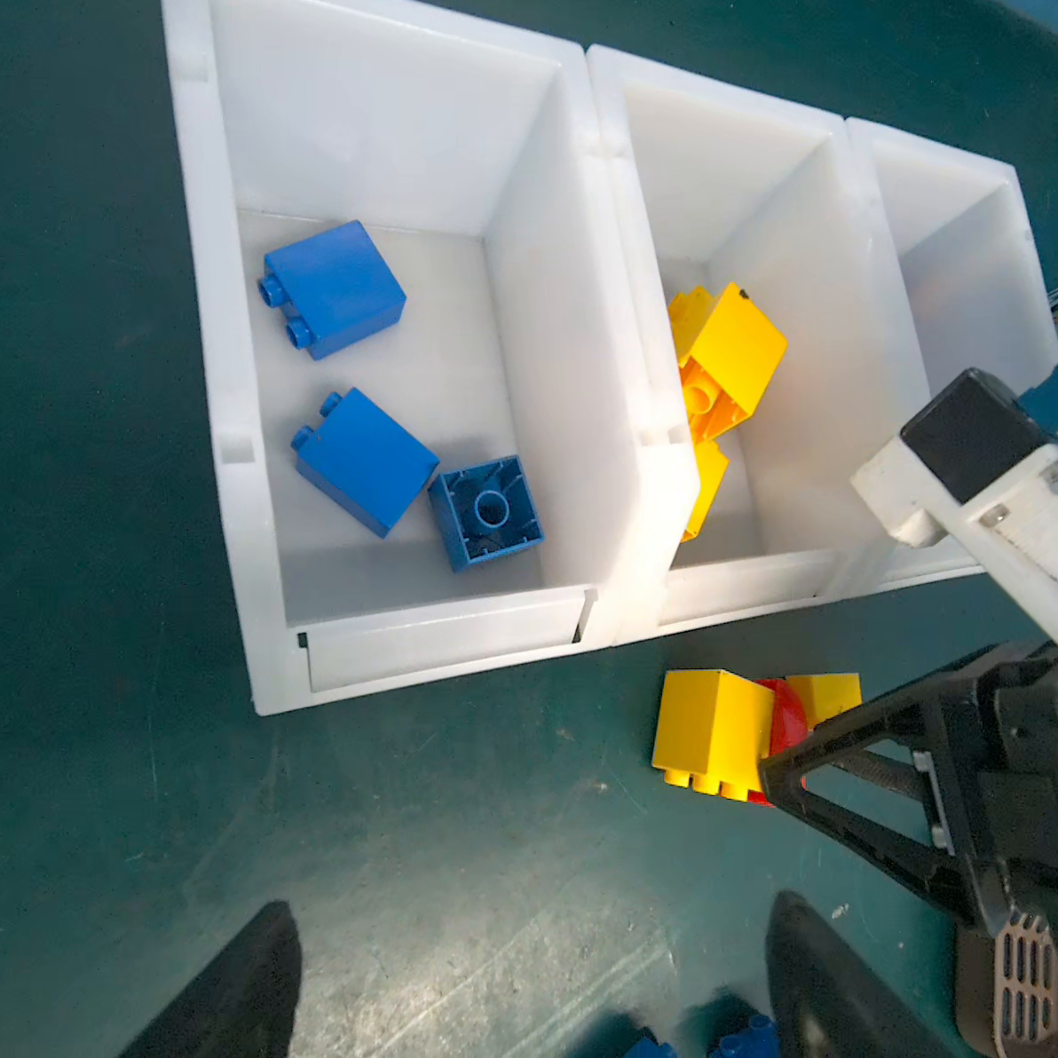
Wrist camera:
A scanner reads this picture one horizontal line at a time, beginning with the top line. Which of the blue brick @ (479, 501) or the blue lego @ (337, 294) does it reach first?

the blue lego

If the blue lego @ (337, 294) were pushed sideways toward the image's middle, would it go left or right?

right

If the photo is cropped starting at the lower edge, would the blue brick @ (479, 501) be removed before the blue lego @ (337, 294)?

yes

